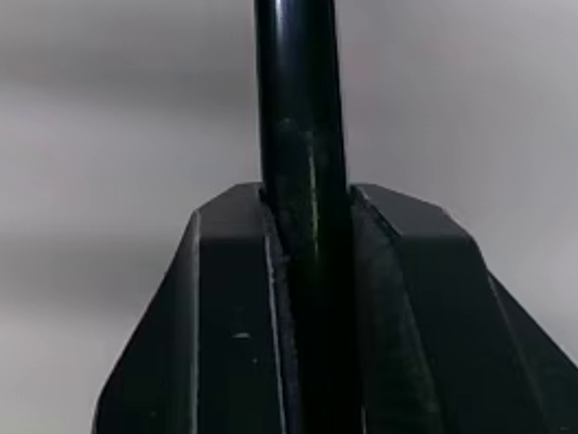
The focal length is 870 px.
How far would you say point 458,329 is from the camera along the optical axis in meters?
0.070

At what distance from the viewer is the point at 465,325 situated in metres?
0.071

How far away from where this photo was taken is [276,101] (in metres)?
0.097

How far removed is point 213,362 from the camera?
0.066 meters

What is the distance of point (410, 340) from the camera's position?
0.234 ft

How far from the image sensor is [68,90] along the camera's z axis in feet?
0.584

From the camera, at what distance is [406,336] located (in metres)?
0.072

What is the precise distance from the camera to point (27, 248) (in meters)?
0.168
